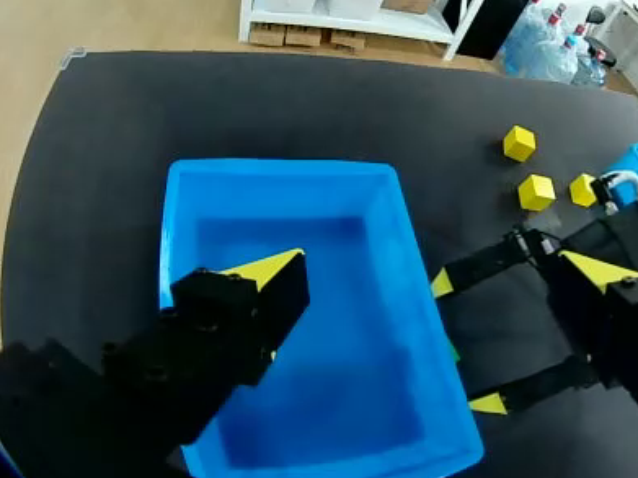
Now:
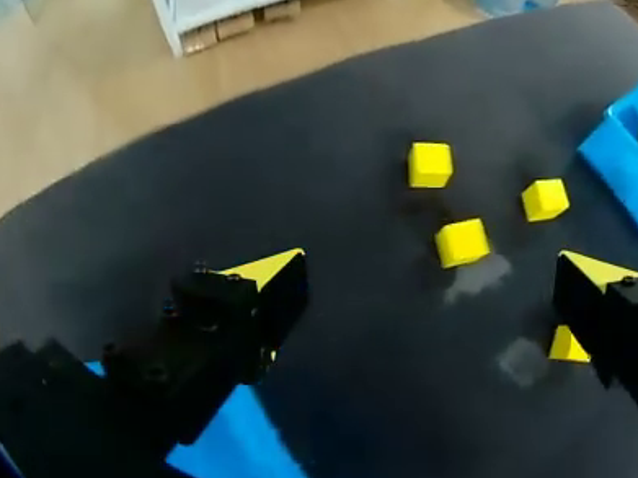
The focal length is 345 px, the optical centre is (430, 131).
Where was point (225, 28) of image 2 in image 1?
[294, 36]
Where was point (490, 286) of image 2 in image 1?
[547, 229]
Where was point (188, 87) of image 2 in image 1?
hidden
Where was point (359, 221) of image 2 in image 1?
[468, 160]
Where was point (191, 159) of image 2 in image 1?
[345, 81]
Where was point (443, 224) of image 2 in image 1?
[520, 181]
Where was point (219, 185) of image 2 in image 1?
[368, 104]
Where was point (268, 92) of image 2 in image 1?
[408, 65]
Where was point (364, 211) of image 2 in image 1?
[472, 155]
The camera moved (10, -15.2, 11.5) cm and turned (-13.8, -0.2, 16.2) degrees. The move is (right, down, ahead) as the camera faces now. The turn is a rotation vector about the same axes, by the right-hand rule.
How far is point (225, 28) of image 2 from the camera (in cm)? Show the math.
Same point in image 1: (294, 36)
Lens distortion: too large to triangulate
Estimated depth ≈ 124.3 cm
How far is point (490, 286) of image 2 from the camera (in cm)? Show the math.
Same point in image 1: (547, 229)
Lens distortion: too large to triangulate
Estimated depth ≈ 27.0 cm
